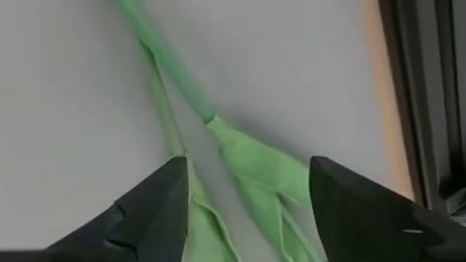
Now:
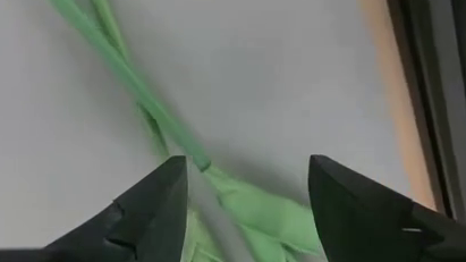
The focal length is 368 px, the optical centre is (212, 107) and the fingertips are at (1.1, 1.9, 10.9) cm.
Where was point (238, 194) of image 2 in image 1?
[239, 145]
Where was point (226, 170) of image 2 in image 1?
[228, 122]
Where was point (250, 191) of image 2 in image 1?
[249, 142]
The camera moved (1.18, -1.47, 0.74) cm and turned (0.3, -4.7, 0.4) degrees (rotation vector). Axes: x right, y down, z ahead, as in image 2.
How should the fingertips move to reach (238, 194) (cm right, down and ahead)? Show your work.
Same point in image 1: (239, 145)
Lens distortion: small
Corrected for the turn = (239, 145) rotated by (-0.3, 4.7, -0.4) degrees = (270, 147)
Parallax in y = 147 - 194 = -47 px
Pixels from centre = 147 - 107 = 40 px
Depth = (focal length * move down - pixels from centre * move ahead) / parallax = (368 * (-1.47) - 40 * 0.74) / (-47) = (-540.96 - 29.6) / (-47) = -570.56 / (-47) = 12.1 cm
Right of the camera = (x - centre x) * depth / focal length = (238 - 212) * 12.1 / 368 = 0.9 cm
Down from the camera = (y - centre y) * depth / focal length = (194 - 107) * 12.1 / 368 = 2.9 cm
From the fingertips = (right, down, depth) - fingertips = (0.9, 2.9, 12.1) - (1.1, 1.9, 10.9) = (-0.2, 1.0, 1.2) cm
Would the fingertips close on that exact spot? maybe
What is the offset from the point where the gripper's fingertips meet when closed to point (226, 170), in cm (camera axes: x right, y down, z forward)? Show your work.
Same point in image 1: (228, 122)
Lens distortion: small
Corrected for the turn = (228, 122) rotated by (-0.3, 4.7, -0.4) degrees = (259, 124)
Parallax in y = 124 - 170 = -46 px
Pixels from centre = 124 - 107 = 17 px
Depth = (focal length * move down - pixels from centre * move ahead) / parallax = (368 * (-1.47) - 17 * 0.74) / (-46) = (-540.96 - 12.58) / (-46) = -553.54 / (-46) = 12.0 cm
Right of the camera = (x - centre x) * depth / focal length = (226 - 212) * 12.0 / 368 = 0.5 cm
Down from the camera = (y - centre y) * depth / focal length = (170 - 107) * 12.0 / 368 = 2.1 cm
From the fingertips = (right, down, depth) - fingertips = (0.5, 2.1, 12.0) - (1.1, 1.9, 10.9) = (-0.6, 0.2, 1.1) cm
Would the fingertips close on that exact spot? maybe
